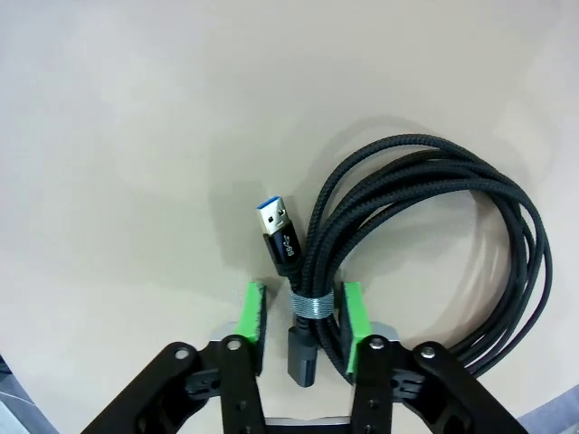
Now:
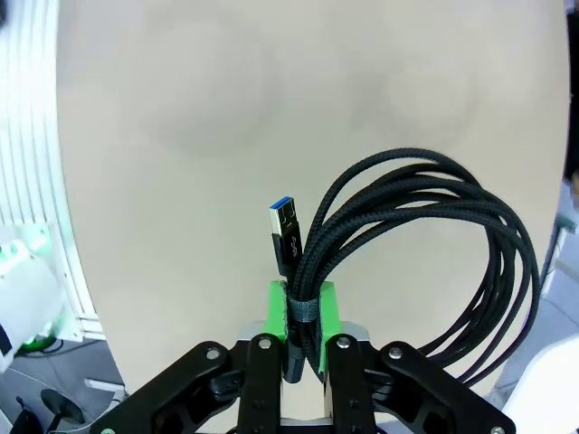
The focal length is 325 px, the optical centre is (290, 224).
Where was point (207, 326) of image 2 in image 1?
[69, 281]
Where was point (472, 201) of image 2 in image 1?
on the gripper
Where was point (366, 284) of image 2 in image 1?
[367, 115]
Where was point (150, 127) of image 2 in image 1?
out of view
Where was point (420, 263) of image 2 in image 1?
[476, 58]
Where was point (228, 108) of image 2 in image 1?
out of view
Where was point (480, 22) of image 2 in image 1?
out of view
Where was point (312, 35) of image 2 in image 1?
out of view
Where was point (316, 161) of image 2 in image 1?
out of view
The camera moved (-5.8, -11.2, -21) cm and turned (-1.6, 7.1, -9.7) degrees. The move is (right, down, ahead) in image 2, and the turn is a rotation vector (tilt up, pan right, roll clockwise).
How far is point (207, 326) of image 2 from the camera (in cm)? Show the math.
Same point in image 1: (69, 281)
Lens distortion: too large to triangulate
Depth by eye ≈ 35.2 cm
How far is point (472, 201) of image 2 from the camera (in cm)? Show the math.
Same point in image 1: it moves with the camera, so can't triangulate
Depth by eye ≈ 11.9 cm
